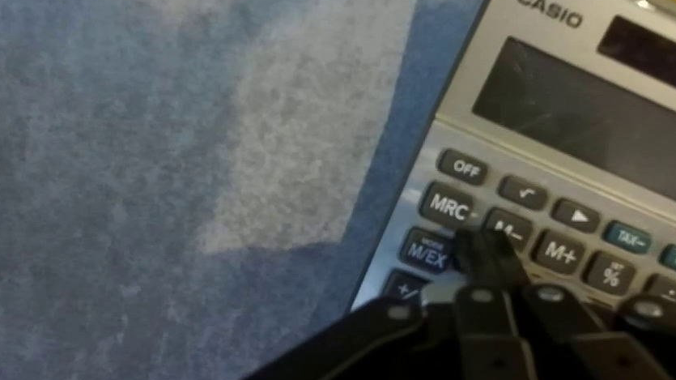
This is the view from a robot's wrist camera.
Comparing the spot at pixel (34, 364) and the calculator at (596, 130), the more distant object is the spot at pixel (34, 364).
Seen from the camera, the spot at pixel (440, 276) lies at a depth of 17.3 centimetres.
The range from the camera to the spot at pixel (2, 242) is 18.6 centimetres.
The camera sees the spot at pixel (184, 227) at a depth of 18.5 centimetres.
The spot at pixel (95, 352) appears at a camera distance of 19.0 centimetres.
